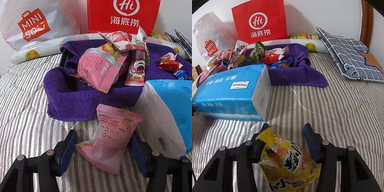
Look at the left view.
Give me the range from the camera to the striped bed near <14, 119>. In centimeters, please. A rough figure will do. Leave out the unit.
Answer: 14
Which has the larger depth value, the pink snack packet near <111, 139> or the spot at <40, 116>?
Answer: spot at <40, 116>
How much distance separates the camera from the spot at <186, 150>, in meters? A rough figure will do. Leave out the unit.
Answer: 0.05
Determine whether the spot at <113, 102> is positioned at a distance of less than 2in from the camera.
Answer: no
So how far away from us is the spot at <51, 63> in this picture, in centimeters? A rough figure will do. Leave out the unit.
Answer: 25
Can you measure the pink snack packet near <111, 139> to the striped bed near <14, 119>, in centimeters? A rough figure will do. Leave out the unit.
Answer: 16
